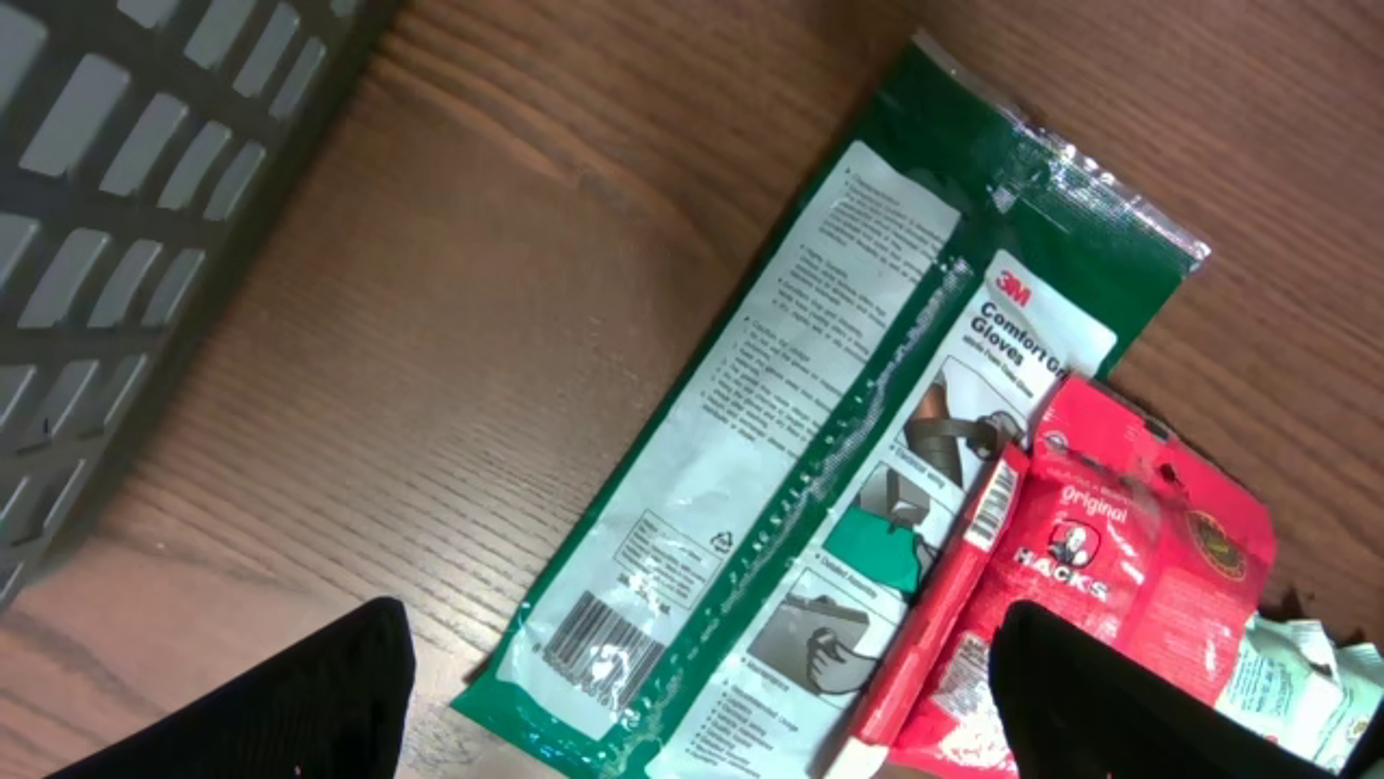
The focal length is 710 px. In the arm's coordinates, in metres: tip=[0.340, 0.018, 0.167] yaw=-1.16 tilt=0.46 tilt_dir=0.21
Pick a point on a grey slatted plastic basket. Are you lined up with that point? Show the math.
Grey slatted plastic basket: pixel (169, 96)
Where the gripper would land: (650, 478)
Error right in the picture ~ -0.115 m
Error up in the picture ~ 0.099 m
Picture right, in the arm's axes = (cos(yaw), sin(yaw)) = (cos(-1.16), sin(-1.16)) = (0.399, -0.917)
Picture up, in the arm's axes = (-sin(yaw), cos(yaw)) = (0.917, 0.399)
Move = error right * picture right + error up * picture up = -0.115 * (0.399, -0.917) + 0.099 * (0.917, 0.399) = (0.045, 0.145) m
New position = tip + move = (0.340, 0.018) + (0.045, 0.145) = (0.385, 0.163) m
Distance to move = sqrt(0.045**2 + 0.145**2) = 0.152 m
Lined up (within 0.02 m)? 0.152 >= 0.02, so no
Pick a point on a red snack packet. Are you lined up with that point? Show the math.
Red snack packet: pixel (1136, 542)
Where the gripper would land: (650, 478)
Error right in the picture ~ 0.171 m
Error up in the picture ~ -0.020 m
Picture right, in the arm's axes = (cos(yaw), sin(yaw)) = (cos(-1.16), sin(-1.16)) = (0.399, -0.917)
Picture up, in the arm's axes = (-sin(yaw), cos(yaw)) = (0.917, 0.399)
Move = error right * picture right + error up * picture up = 0.171 * (0.399, -0.917) + (-0.020) * (0.917, 0.399) = (0.050, -0.165) m
New position = tip + move = (0.340, 0.018) + (0.050, -0.165) = (0.390, -0.147) m
Distance to move = sqrt(0.050**2 + (-0.165)**2) = 0.172 m
Lined up (within 0.02 m)? 0.172 >= 0.02, so no
